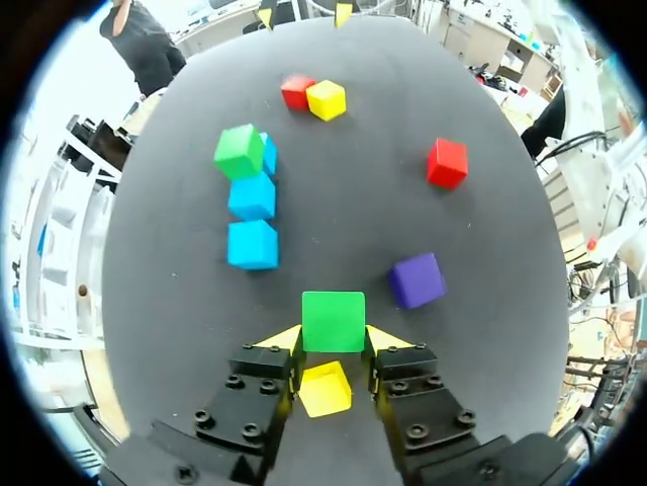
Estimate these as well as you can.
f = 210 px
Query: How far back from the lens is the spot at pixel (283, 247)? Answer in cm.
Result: about 17.4 centimeters
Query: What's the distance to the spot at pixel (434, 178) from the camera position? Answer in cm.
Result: about 17.1 centimeters
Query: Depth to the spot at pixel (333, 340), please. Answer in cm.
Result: about 9.8 centimeters
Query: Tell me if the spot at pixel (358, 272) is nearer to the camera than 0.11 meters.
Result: no
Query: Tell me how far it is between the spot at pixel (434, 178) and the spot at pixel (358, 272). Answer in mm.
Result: about 109 millimeters
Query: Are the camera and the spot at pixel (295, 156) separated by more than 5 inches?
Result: yes
